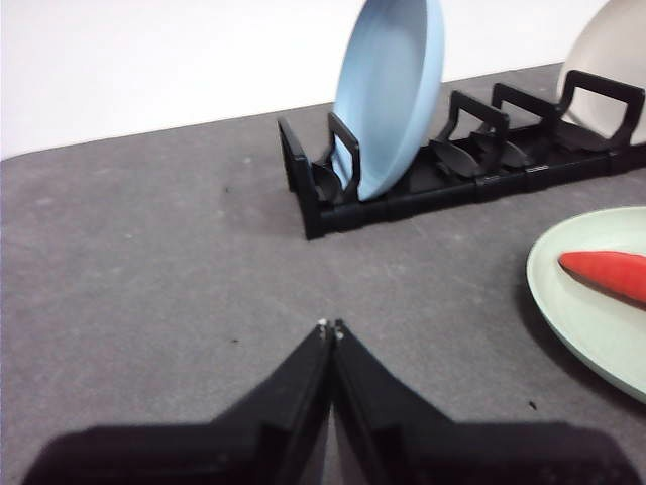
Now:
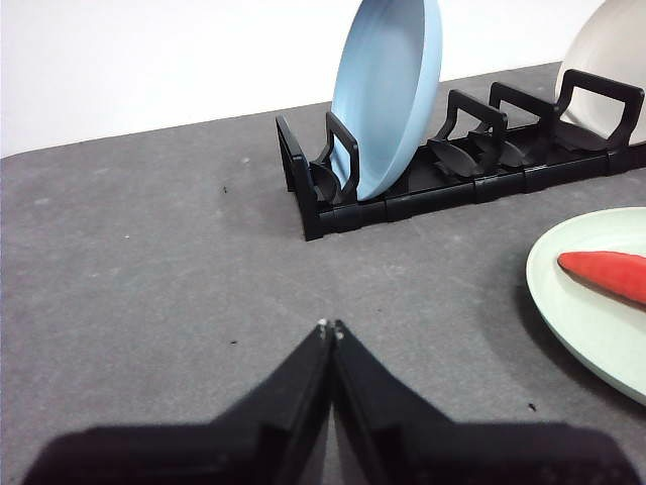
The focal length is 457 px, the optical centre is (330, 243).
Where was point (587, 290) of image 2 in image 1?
[588, 289]
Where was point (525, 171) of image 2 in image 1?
[527, 171]
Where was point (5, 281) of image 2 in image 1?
[7, 280]
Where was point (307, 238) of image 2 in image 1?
[308, 238]
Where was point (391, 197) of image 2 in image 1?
[392, 197]
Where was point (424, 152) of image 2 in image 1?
[426, 152]
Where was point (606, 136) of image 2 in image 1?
[607, 137]
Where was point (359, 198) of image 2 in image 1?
[361, 198]
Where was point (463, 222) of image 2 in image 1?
[464, 222]
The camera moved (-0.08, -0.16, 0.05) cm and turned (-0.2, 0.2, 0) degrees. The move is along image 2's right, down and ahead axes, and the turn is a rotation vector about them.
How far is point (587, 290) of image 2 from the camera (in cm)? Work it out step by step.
Match in image 1: (588, 289)
Lens distortion: small
Without the rotation = (588, 289) rotated by (0.2, -0.2, 0) degrees = (586, 287)
Shift in y = 287 - 290 = -3 px, too small to triangulate
Depth ≈ 30.9 cm
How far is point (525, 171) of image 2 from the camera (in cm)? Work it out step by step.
Match in image 1: (527, 171)
Lens distortion: small
Without the rotation = (527, 171) rotated by (0.2, -0.2, 0) degrees = (525, 169)
Shift in y = 169 - 171 = -2 px, too small to triangulate
Depth ≈ 42.7 cm
